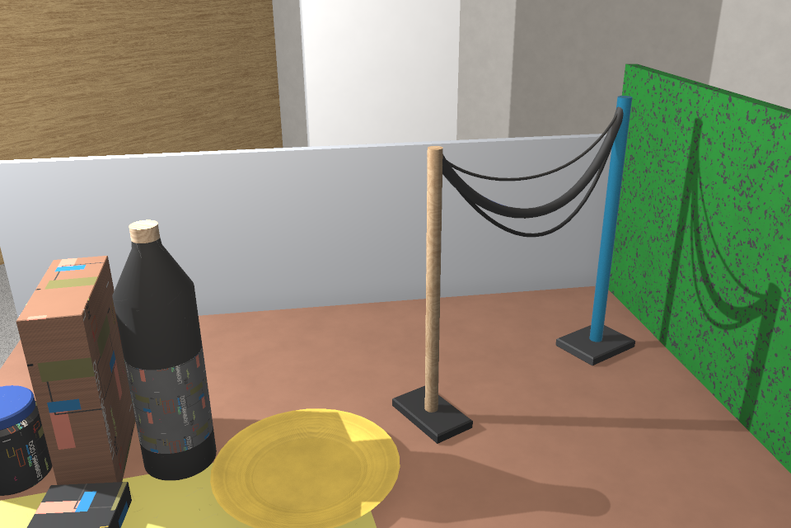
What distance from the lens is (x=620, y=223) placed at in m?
1.255

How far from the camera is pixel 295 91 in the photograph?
175.90 inches

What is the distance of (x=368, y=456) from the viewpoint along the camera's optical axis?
34.31 inches

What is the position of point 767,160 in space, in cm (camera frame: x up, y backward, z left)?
(12.6, -85.5, -45.2)

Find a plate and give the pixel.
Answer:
[305,469]

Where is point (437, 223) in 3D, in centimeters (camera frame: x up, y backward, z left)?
(4.8, -84.0, -5.1)

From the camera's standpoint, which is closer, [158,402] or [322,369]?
[158,402]

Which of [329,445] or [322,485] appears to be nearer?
[322,485]

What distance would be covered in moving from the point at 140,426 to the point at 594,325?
0.679 m

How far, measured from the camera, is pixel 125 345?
0.785m

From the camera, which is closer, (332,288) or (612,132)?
(612,132)

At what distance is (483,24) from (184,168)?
2700 mm

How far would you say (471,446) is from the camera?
0.903 metres

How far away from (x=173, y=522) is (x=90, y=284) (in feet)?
0.928

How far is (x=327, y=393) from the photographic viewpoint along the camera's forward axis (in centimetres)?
101.5

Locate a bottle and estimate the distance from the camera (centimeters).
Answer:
(164, 359), 78.3 centimeters

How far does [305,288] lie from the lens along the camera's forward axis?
4.104 feet

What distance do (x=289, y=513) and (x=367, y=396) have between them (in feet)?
0.829

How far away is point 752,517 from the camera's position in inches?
30.90
